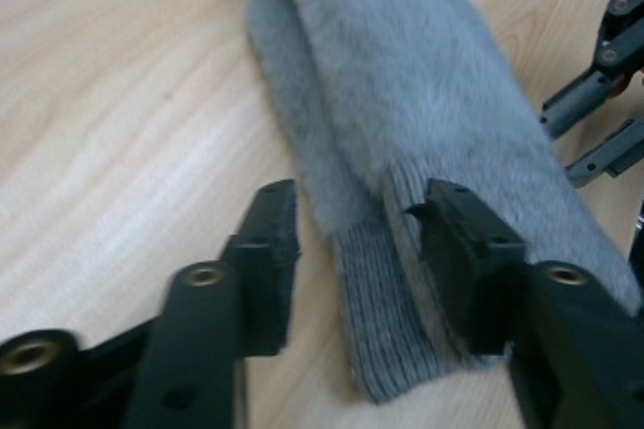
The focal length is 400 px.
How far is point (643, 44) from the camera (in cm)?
17.0
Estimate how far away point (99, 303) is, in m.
0.14
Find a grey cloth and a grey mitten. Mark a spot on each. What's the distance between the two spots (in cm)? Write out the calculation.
Grey cloth: pixel (421, 112), depth ≈ 16.5 cm
Grey mitten: pixel (397, 362), depth ≈ 14.2 cm
Gap across the image ≈ 9.6 cm
Depth gap = 16.5 − 14.2 = 2.3 cm
Straight-line distance = √(gap across the image² + depth gap²) = √(9.6² + 2.3²) = 9.9 cm
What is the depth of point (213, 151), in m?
0.18
